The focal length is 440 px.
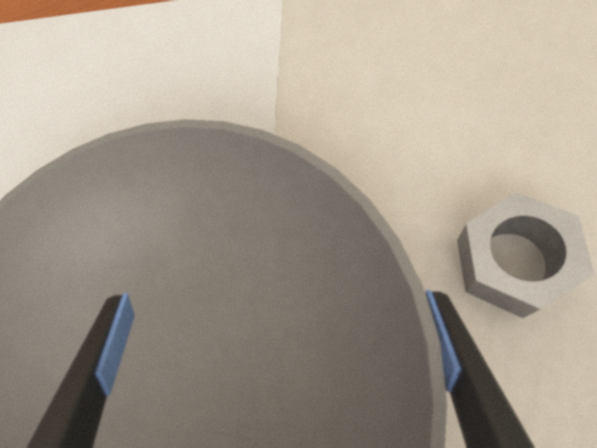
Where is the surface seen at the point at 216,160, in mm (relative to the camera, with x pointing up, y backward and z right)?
(22, -148, -28)

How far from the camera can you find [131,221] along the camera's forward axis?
0.16 m

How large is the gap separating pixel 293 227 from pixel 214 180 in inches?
1.30

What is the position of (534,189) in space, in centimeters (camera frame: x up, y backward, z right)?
(1.2, -16.0, 8.3)

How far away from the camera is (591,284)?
0.15 meters

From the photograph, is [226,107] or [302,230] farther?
[226,107]

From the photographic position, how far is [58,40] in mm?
226

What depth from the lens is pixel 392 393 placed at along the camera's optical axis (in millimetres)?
119

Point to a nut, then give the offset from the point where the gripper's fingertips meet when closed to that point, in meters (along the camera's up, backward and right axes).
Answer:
[539,230], offset (0.020, -0.024, 0.083)

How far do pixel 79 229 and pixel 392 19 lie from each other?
15.8 centimetres

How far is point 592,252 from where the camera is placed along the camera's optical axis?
15.0cm

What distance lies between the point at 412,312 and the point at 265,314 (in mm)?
58

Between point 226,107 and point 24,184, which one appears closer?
point 24,184

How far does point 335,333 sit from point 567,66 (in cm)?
13.7

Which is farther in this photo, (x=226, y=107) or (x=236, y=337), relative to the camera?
(x=226, y=107)

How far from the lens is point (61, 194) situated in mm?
150

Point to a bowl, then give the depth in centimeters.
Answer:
(213, 291), 15.9 centimeters

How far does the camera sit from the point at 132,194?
158 millimetres

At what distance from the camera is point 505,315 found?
147mm
